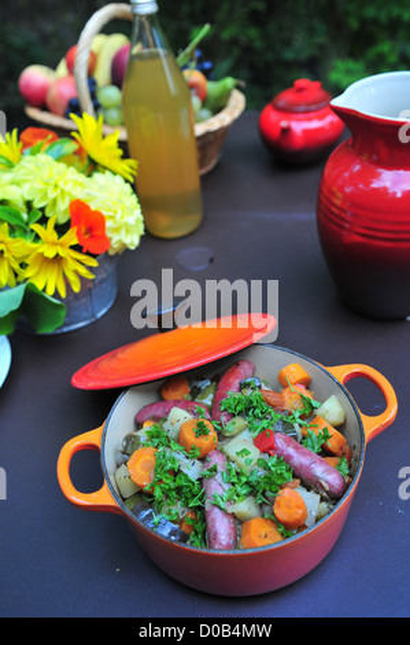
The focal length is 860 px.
Between the orange pot lid located at <173, 352> and the orange cast iron pot located at <233, 561>, the distance is 0.237 m.
Between the sausage located at <214, 512> and the red teapot located at <300, 124>, the distance is 0.673 m.
Between the spot at pixel <313, 338> and the spot at pixel <194, 352>, the distance is 0.199 m.
Between the spot at pixel <157, 84> and the spot at pixel <196, 345>, the distance is 0.389 m.
Judging by eye, the orange pot lid located at <173, 352> is 0.887 m from the camera.
The distance between the lens and the orange cast iron pot located at <233, 561> is 0.739 m.
